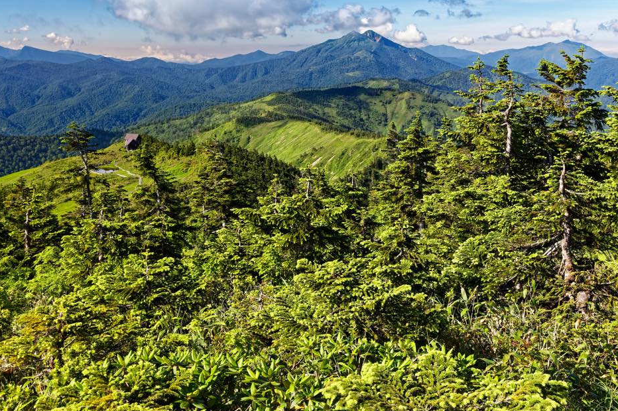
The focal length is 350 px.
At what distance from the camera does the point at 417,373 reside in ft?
10.6

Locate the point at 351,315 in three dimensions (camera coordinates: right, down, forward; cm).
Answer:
(59, 154, 489)

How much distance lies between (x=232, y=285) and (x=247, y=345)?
471 cm

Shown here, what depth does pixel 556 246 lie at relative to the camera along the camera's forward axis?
816 cm

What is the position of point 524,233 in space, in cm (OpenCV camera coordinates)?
(557, 72, 902)

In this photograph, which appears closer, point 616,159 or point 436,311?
point 436,311

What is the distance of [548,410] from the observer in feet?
8.42

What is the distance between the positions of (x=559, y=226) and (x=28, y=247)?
105 feet

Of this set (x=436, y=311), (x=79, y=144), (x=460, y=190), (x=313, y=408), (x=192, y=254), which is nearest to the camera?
(x=313, y=408)

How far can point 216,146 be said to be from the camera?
33.5 meters

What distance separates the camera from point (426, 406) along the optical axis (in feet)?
9.69

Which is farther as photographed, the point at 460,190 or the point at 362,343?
the point at 460,190

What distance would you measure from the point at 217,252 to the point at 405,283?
7.27m

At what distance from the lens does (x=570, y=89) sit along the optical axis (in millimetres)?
20892

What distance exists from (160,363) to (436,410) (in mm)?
3216

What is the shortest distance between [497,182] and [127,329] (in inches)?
583

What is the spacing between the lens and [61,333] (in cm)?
472

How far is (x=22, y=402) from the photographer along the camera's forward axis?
3797 mm

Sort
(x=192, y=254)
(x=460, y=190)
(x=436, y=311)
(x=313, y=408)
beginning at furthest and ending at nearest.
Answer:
(x=460, y=190) > (x=192, y=254) > (x=436, y=311) > (x=313, y=408)

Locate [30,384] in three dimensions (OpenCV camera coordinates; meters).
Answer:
(-3.56, 2.29, 4.51)

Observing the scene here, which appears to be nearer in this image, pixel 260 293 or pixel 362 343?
pixel 362 343

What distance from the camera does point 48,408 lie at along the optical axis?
3.52 meters

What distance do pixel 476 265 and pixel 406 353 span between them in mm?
6026
